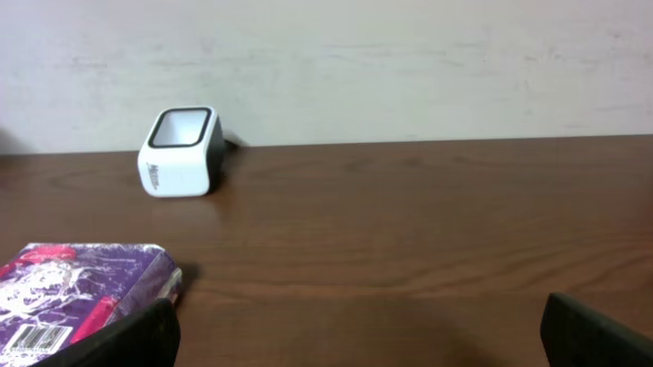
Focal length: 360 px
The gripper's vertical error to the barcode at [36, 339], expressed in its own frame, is 0.10 m down.
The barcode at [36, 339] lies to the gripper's left.
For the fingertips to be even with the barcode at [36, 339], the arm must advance 0.09 m.
